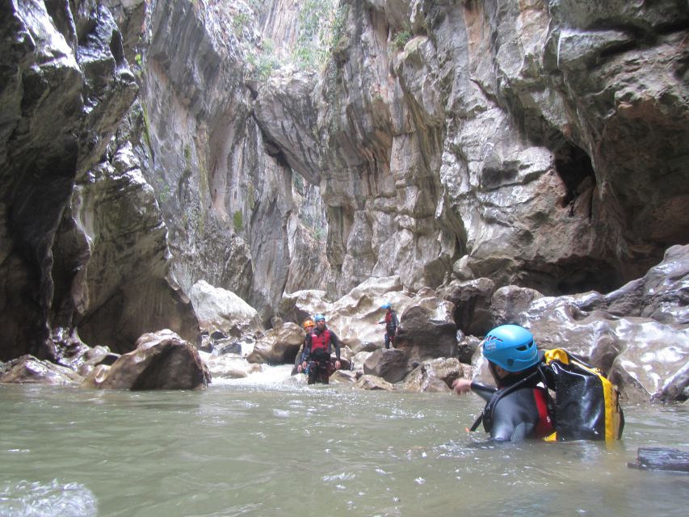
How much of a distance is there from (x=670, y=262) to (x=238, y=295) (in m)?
26.1

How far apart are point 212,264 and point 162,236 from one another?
17.1m

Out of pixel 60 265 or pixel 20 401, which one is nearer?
pixel 20 401

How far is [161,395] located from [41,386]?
1.64 metres

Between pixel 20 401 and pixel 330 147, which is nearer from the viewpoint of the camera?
pixel 20 401

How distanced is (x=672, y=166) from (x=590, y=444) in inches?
294

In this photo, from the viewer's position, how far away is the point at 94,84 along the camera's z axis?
856cm

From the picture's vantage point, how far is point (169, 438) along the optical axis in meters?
3.61

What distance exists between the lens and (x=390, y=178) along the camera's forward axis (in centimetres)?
2361

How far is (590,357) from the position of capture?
677 centimetres

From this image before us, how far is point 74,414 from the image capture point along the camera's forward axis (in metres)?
4.64

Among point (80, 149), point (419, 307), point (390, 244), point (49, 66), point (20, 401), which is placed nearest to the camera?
point (20, 401)

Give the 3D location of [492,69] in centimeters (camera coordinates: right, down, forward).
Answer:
(398, -508, 1497)

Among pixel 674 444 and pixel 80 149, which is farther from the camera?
pixel 80 149

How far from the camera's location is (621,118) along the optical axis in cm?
883

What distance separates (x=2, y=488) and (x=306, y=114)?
101ft

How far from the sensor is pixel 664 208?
30.9ft

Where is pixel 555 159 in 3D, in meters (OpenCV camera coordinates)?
(4.92, -2.31, 12.98)

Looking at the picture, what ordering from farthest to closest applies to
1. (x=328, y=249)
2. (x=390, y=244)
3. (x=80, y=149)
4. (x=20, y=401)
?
(x=328, y=249) > (x=390, y=244) > (x=80, y=149) > (x=20, y=401)

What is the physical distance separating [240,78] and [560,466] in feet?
101

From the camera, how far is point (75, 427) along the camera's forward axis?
390 centimetres

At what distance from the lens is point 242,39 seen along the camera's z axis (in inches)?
1330

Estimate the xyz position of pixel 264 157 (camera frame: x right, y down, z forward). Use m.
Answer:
(-4.95, -6.27, 34.38)
